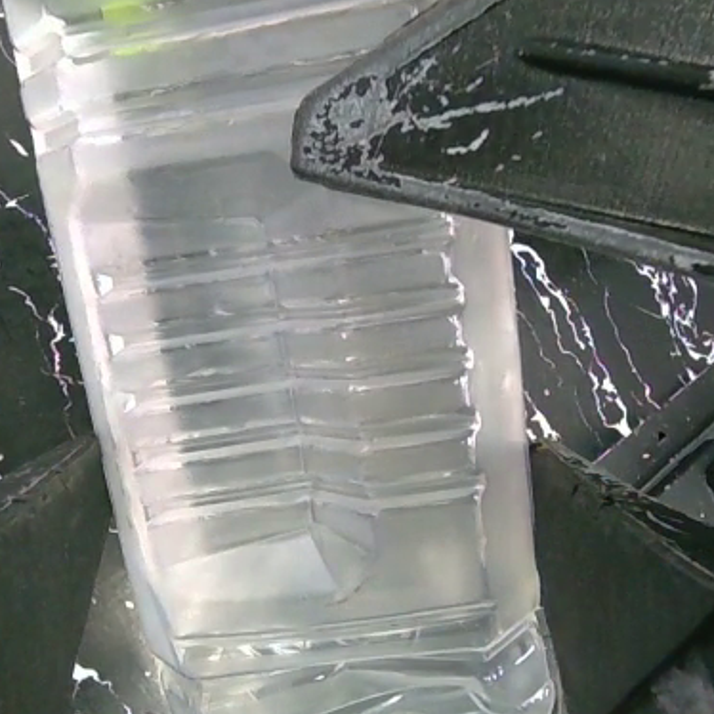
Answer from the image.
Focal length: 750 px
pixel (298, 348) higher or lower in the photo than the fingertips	higher
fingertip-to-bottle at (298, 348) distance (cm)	3.2
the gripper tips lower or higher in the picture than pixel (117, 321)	lower
